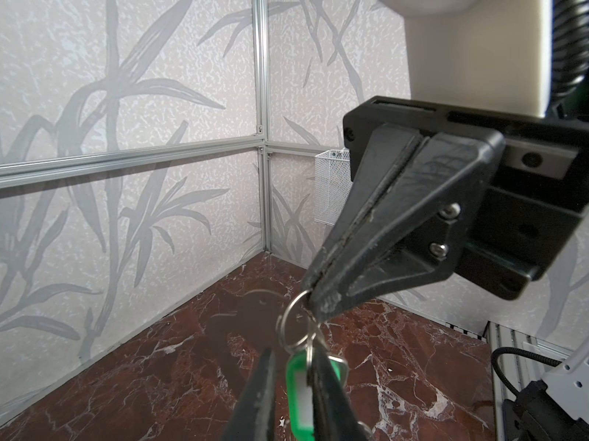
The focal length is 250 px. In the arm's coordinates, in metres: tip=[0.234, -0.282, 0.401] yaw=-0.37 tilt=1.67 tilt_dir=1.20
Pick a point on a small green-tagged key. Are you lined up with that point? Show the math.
Small green-tagged key: at (295, 371)
Spot straight below the gripper: (291, 371)
Error right in the picture ≈ 0.001 m
Error up in the picture ≈ -0.001 m
Picture right, in the arm's axes = (cos(yaw), sin(yaw)) = (cos(-0.37), sin(-0.37)) = (0.932, -0.362)
Picture up, in the arm's axes = (-sin(yaw), cos(yaw)) = (0.362, 0.932)
Move = error right × picture right + error up × picture up = 0.001 × (0.932, -0.362) + (-0.001) × (0.362, 0.932) = (0.001, -0.001) m
Goal = tip + move = (0.234, -0.282) + (0.001, -0.001) = (0.235, -0.283) m
Length of the move = √(0.001² + (-0.001)²) = 0.001 m
Lined up (within 0.02 m)? 0.001 < 0.02, so yes
